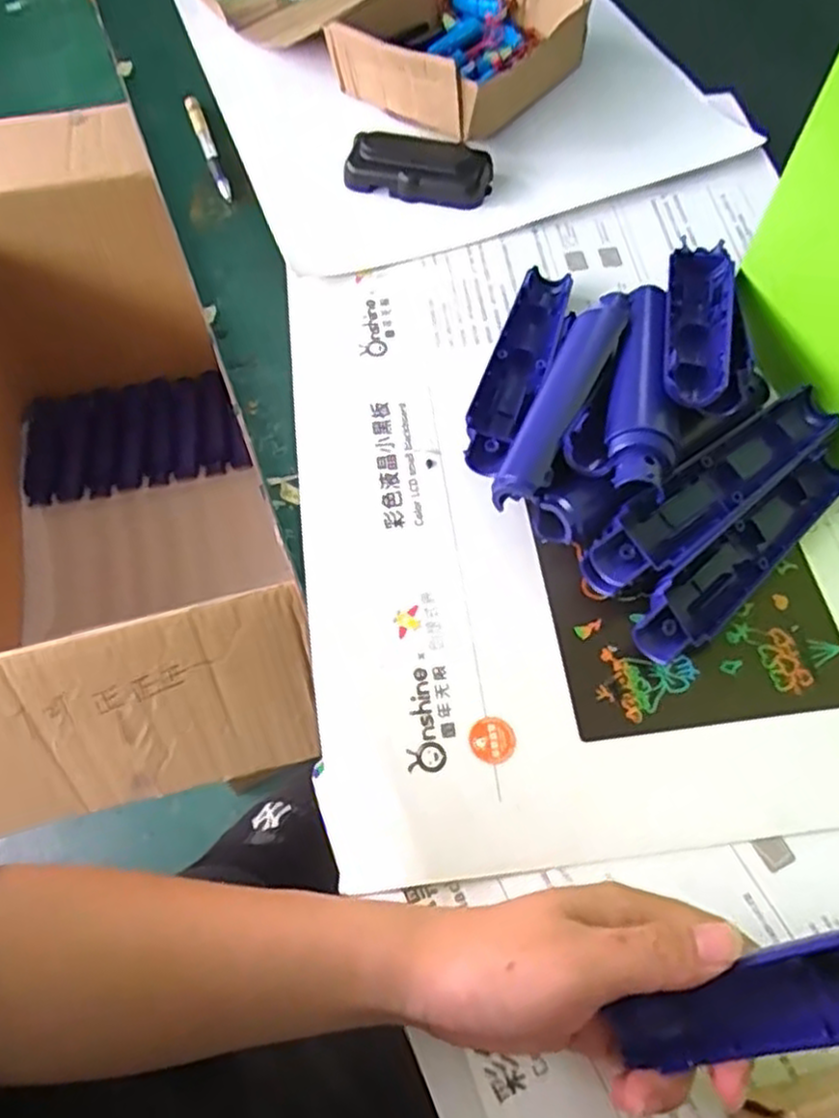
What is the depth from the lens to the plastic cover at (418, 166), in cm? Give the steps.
Edge pixels: (345, 161), (492, 181)
Actual size parallel to the image plane ≈ 11.2 cm
Apparent size = sqrt((492 - 345)^2 + (181 - 161)^2) = 148 px
Focal length ≈ 760 px
Distance = focal length * actual size / apparent size = 760 * 11.2 / 148 = 57.5 cm
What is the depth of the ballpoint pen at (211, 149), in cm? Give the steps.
Edge pixels: (188, 95), (230, 203)
Actual size parallel to the image plane ≈ 9.0 cm
Apparent size = sqrt((230 - 188)^2 + (203 - 95)^2) = 116 px
Distance = focal length * actual size / apparent size = 760 * 9.0 / 116 = 59.0 cm
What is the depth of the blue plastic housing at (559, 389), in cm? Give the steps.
Edge pixels: (617, 293), (501, 510)
Actual size parallel to the image plane ≈ 14.0 cm
Apparent size = sqrt((617 - 501)^2 + (510 - 293)^2) = 246 px
Distance = focal length * actual size / apparent size = 760 * 14.0 / 246 = 43.3 cm
